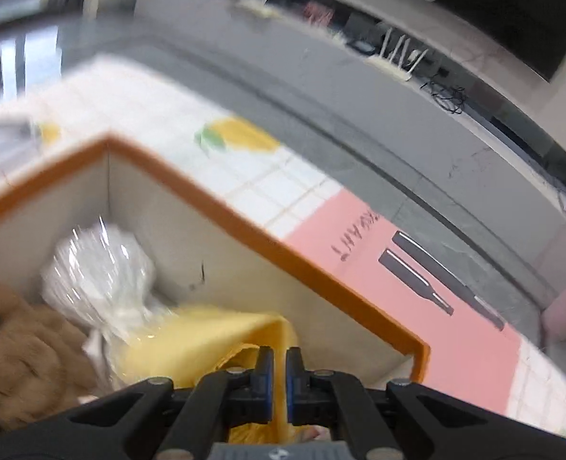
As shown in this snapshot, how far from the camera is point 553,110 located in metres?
1.183

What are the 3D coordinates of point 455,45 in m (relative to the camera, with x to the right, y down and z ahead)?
(0.767, -0.857, 1.323)

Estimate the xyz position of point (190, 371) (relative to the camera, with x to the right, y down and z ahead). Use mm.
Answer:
(-44, 67, 157)

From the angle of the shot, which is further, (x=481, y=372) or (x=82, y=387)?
(x=481, y=372)

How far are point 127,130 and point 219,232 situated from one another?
0.267 metres

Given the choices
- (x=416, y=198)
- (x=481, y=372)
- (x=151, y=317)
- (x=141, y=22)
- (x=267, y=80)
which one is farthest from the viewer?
(x=141, y=22)

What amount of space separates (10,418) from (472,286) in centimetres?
125.5

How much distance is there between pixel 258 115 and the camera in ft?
4.474

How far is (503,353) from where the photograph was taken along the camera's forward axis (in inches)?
12.91

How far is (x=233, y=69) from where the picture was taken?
161.3 cm

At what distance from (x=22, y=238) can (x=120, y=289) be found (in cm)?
6.7

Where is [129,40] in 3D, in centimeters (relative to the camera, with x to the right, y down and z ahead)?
(-80.9, -104.8, 160.3)

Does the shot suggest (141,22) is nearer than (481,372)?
No

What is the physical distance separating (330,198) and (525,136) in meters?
1.470

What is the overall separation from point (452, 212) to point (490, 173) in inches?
9.32

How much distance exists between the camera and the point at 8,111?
13.30 inches

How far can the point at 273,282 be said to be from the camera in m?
0.177

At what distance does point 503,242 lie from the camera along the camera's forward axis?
1357 millimetres

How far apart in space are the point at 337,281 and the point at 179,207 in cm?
9.1

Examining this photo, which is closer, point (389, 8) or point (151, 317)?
point (151, 317)

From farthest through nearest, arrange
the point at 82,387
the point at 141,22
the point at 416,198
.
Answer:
the point at 141,22
the point at 416,198
the point at 82,387

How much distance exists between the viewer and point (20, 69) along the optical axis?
118.1 centimetres

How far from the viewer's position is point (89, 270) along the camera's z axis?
0.182 metres
